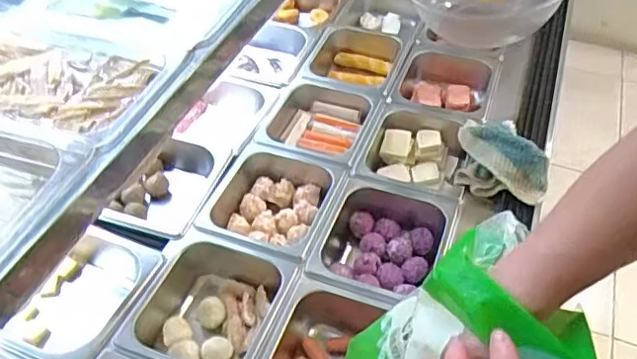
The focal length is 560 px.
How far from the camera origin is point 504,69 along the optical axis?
1016 mm

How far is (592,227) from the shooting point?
1.085ft

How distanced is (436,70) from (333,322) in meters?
0.536

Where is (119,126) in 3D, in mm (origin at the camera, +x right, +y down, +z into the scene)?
(-178, -48, 500)

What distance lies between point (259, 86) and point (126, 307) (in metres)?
0.458

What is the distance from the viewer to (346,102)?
947 mm

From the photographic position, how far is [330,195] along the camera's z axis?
791 mm

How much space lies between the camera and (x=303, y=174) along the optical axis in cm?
83.0

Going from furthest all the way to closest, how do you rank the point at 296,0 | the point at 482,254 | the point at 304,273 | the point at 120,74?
the point at 296,0, the point at 304,273, the point at 120,74, the point at 482,254

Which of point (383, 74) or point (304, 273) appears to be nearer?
point (304, 273)

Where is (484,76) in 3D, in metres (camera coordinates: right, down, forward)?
(0.295, -0.183, 0.997)

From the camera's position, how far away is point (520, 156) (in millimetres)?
740

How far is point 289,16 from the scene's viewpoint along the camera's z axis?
118.6cm

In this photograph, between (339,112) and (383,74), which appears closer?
(339,112)

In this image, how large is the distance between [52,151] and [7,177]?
7.9cm

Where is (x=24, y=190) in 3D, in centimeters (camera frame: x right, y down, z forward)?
(-27.3, 1.0, 51.9)

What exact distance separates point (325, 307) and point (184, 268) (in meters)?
0.191

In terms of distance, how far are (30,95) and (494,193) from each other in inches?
22.72

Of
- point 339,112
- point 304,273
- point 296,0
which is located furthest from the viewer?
point 296,0

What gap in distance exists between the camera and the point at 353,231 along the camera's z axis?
2.600 ft

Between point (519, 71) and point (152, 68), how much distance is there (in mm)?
704

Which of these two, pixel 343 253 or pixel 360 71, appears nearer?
pixel 343 253

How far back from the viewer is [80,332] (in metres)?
0.686
